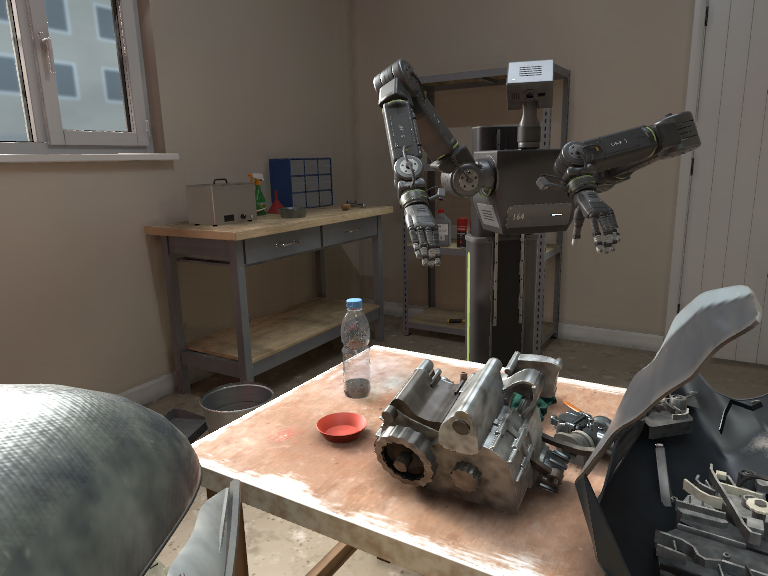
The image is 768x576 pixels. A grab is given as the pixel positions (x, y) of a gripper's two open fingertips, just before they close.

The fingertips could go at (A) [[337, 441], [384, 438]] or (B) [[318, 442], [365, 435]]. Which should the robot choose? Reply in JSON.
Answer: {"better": "B", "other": "finger_hits_object"}

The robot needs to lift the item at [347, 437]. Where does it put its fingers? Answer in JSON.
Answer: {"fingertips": [[318, 442], [366, 439]]}

